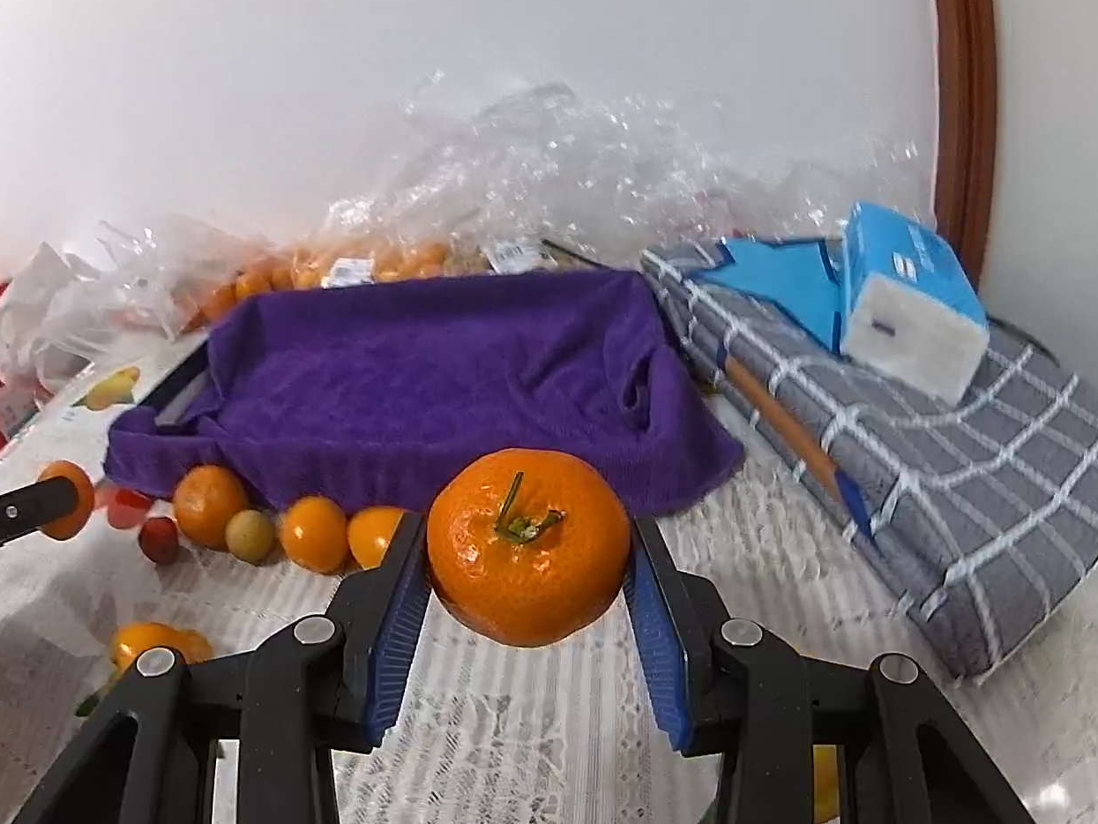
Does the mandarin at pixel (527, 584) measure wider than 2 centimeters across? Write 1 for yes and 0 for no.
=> 1
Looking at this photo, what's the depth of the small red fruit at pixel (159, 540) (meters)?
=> Maybe 0.220 meters.
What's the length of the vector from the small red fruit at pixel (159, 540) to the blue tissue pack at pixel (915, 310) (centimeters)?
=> I get 41.3 centimeters.
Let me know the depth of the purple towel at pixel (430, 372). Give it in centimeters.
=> Around 35.0 centimeters.
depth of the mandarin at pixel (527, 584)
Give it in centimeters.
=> The camera is 9.3 centimeters from the mandarin at pixel (527, 584).
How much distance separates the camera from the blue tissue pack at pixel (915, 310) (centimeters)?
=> 23.8 centimeters, roughly.
